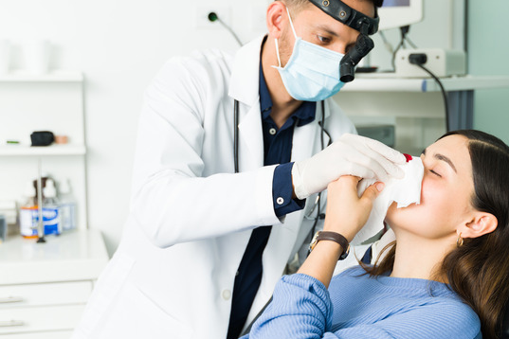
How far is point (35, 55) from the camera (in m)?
2.35
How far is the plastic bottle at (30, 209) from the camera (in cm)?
235.0
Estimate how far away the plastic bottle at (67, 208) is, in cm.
247.7
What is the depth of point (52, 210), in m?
2.40
